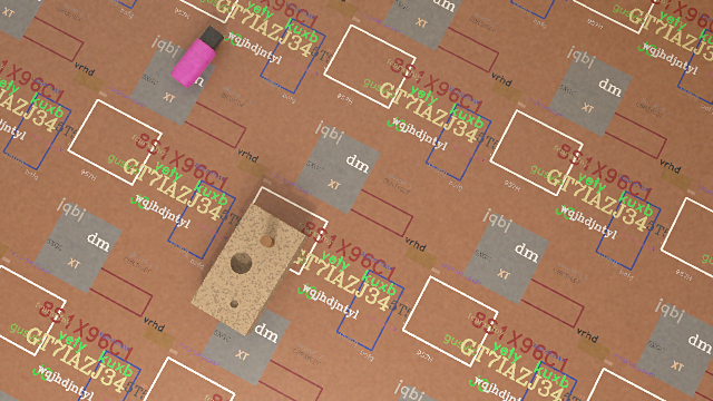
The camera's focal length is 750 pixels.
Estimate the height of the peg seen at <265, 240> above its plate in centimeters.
2.2 centimeters

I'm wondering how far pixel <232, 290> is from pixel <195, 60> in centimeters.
18.8 centimeters

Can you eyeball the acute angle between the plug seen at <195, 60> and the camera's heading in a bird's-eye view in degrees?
35°

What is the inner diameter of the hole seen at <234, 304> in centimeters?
0.6 centimeters

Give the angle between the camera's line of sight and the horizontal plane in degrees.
84°

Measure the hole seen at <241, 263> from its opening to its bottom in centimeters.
1.1 centimeters

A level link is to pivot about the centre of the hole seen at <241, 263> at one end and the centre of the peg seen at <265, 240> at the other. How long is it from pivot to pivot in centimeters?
2.6 centimeters

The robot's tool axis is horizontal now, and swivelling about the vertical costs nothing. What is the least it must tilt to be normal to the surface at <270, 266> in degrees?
90°

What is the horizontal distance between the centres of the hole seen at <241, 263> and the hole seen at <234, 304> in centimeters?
3.1 centimeters

